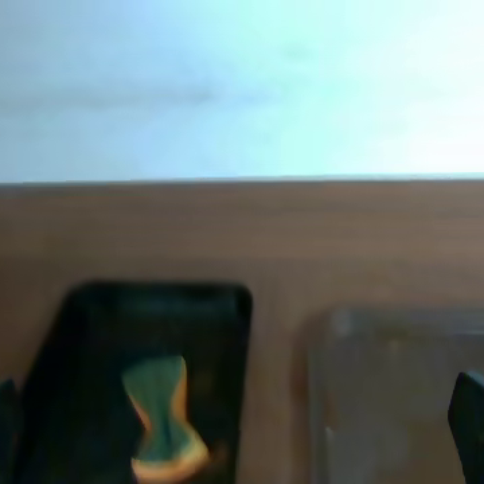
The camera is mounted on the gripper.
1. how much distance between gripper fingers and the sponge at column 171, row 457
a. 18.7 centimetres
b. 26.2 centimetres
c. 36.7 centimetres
b.
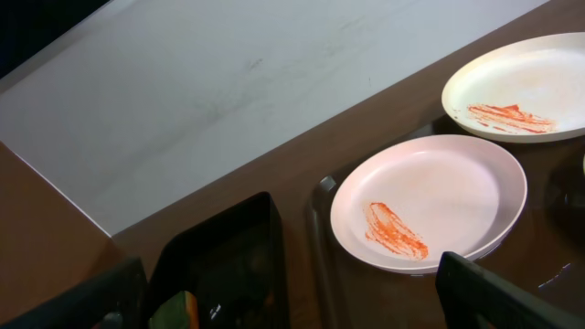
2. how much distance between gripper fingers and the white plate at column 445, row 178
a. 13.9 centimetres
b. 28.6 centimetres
b.
